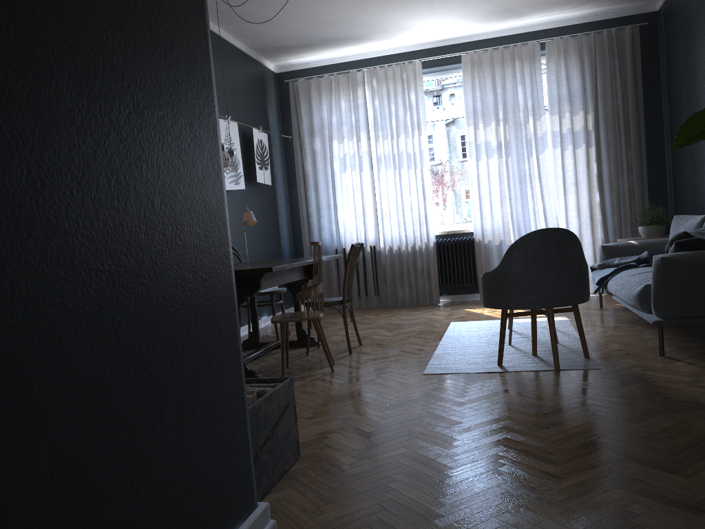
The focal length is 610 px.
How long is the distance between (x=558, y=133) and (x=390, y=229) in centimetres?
210

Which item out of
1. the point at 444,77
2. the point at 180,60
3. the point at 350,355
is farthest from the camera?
the point at 444,77

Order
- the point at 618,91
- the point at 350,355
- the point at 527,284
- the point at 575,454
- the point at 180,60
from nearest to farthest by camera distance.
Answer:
1. the point at 180,60
2. the point at 575,454
3. the point at 527,284
4. the point at 350,355
5. the point at 618,91

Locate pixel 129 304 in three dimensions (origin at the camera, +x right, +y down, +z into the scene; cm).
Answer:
(-47, 6, 129)

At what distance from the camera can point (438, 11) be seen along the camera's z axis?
602cm

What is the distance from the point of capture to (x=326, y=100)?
23.5 feet

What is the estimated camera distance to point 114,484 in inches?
47.2

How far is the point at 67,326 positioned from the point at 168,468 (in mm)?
456

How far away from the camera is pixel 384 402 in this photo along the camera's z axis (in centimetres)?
312

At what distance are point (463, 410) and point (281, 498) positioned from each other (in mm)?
1118

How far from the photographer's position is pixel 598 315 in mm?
5275

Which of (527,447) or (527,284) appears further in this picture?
(527,284)

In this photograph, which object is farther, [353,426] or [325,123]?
[325,123]

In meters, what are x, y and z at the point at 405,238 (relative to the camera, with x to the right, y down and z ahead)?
(0.61, -0.41, 7.09)

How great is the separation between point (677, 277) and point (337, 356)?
227 centimetres

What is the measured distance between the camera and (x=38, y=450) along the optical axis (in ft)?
3.34

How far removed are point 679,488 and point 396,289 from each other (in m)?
5.29

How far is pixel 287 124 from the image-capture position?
7509mm

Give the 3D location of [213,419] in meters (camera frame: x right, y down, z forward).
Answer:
(-0.37, 0.38, 1.61)

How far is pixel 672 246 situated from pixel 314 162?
4.49 meters

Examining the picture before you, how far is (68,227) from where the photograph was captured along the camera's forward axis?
113 cm

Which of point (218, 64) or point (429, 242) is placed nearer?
point (218, 64)

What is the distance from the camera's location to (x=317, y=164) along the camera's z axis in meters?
7.31
